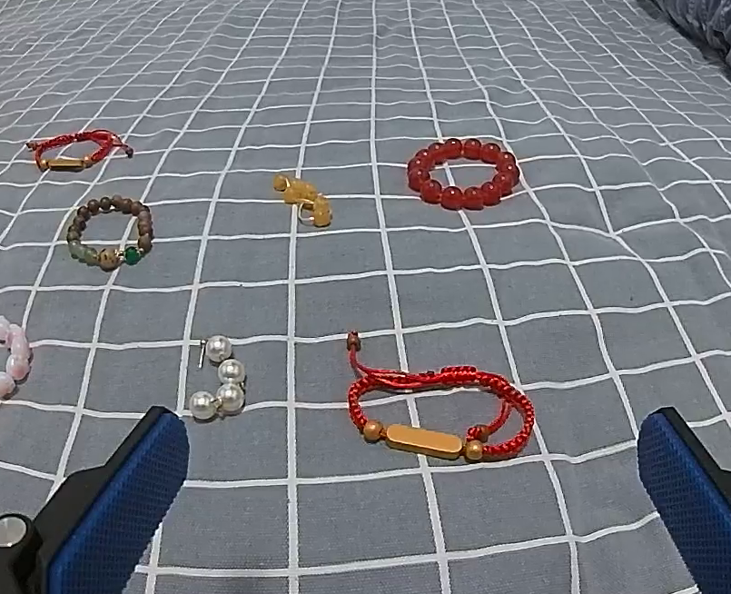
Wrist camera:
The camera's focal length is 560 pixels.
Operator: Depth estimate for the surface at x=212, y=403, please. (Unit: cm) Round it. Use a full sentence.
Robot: The surface at x=212, y=403 appears at a camera distance of 22 cm.
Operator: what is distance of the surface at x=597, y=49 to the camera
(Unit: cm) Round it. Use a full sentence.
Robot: The surface at x=597, y=49 appears at a camera distance of 61 cm.
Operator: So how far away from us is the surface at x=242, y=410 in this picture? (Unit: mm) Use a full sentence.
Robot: Relative to the camera, the surface at x=242, y=410 sits at a depth of 224 mm.
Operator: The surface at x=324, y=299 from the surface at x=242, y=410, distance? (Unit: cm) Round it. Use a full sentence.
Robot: Going straight from the surface at x=324, y=299 to the surface at x=242, y=410 covers 7 cm.
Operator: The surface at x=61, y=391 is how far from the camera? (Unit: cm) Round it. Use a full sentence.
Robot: The surface at x=61, y=391 has a depth from the camera of 23 cm.
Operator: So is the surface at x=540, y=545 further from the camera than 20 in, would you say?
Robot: nope
